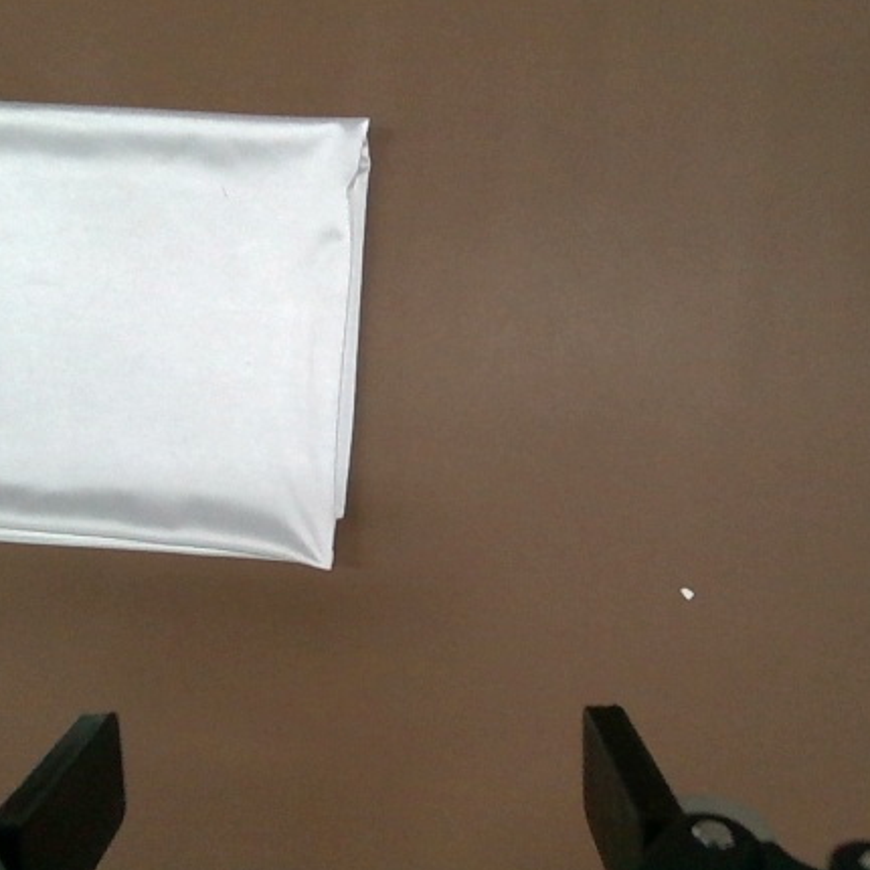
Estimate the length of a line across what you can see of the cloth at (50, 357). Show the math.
Physical span ~ 34.4 cm
Endpoints: (41, 540), (63, 108)
Apparent span = sqrt((63 - 41)**2 + (540 - 108)**2) = 433 px
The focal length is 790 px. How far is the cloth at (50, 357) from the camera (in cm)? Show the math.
Distance = focal length * physical span / apparent span = 790 * 34.4 / 433 = 62.8 cm
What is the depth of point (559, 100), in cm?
60.4
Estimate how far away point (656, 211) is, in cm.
60.6
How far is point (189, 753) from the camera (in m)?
0.645
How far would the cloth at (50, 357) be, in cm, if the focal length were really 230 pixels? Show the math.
Distance = focal length * physical span / apparent span = 230 * 34.4 / 433 = 18.3 cm
